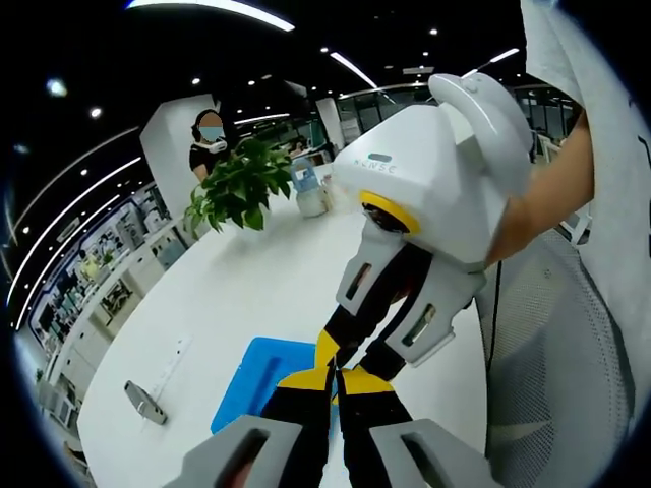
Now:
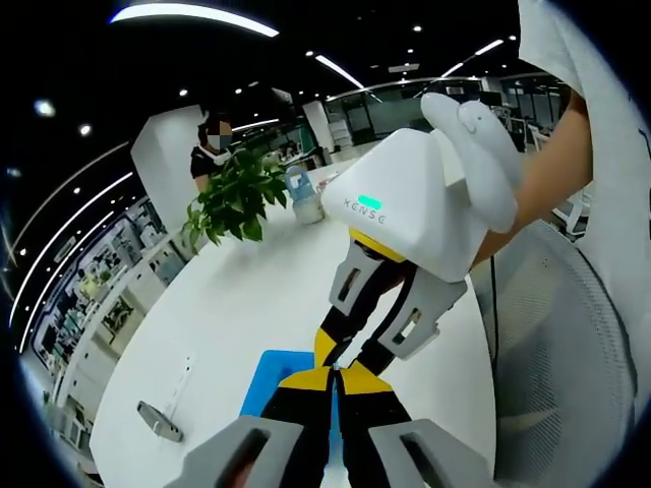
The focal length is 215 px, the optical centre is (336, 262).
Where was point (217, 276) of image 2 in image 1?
[216, 262]
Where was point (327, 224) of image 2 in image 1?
[330, 217]
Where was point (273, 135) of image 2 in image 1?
[283, 129]
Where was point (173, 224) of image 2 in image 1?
[177, 210]
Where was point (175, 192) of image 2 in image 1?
[180, 179]
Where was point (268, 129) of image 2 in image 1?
[278, 123]
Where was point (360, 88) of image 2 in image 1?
[373, 88]
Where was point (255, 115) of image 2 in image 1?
[267, 108]
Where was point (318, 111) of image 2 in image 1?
[330, 108]
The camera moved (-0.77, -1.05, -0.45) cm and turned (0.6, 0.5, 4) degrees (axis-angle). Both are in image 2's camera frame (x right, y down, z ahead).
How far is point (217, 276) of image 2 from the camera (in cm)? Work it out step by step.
Same point in image 1: (216, 262)
Lens distortion: too large to triangulate
Depth by eye ≈ 69.1 cm
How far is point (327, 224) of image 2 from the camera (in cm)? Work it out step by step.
Same point in image 1: (330, 217)
Lens distortion: small
With the camera's turn undone = (330, 217) rotated by (-0.6, -0.5, -4) degrees = (325, 220)
Shift in y = 220 − 224 = -4 px, too small to triangulate
Depth by eye ≈ 70.8 cm
